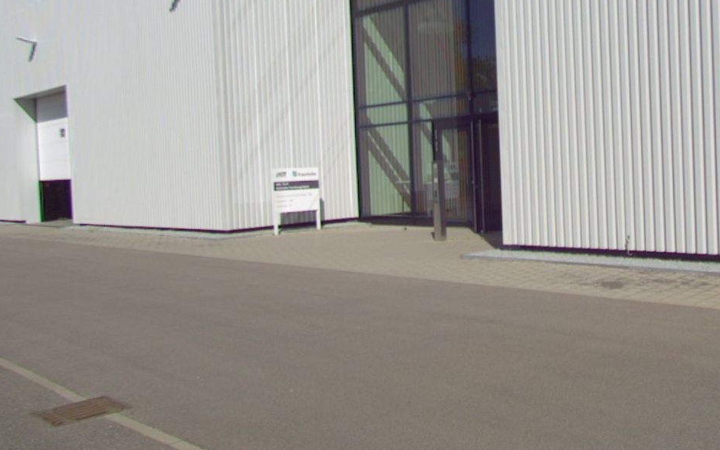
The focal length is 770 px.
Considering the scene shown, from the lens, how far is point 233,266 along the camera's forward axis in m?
13.5

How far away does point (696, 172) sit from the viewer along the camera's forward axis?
357 inches

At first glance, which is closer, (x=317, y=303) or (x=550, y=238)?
(x=317, y=303)

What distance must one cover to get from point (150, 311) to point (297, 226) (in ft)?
32.8

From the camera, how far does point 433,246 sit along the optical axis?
1458 cm

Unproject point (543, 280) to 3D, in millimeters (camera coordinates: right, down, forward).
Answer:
(2301, 682, 9449)

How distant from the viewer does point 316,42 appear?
64.8 feet

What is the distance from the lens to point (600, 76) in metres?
10.1

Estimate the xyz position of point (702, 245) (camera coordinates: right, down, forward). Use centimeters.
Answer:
(428, 27, 909)

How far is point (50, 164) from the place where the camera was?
94.6ft

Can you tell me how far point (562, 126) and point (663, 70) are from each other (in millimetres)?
1739

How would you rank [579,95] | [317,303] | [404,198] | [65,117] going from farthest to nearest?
[65,117] > [404,198] > [579,95] > [317,303]

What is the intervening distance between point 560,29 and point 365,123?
10.5 meters

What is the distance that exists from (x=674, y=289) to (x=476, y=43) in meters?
9.97

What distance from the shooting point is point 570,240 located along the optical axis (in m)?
10.7

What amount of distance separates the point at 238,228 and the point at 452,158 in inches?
221

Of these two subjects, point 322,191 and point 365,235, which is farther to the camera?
point 322,191

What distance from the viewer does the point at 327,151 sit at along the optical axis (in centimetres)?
2003

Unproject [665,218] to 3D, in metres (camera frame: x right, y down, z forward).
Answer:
(3.94, -0.06, 9.45)

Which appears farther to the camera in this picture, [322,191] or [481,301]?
[322,191]

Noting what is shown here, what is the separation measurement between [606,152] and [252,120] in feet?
34.4

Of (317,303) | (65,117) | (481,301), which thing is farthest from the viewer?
(65,117)

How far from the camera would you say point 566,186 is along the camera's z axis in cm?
1067
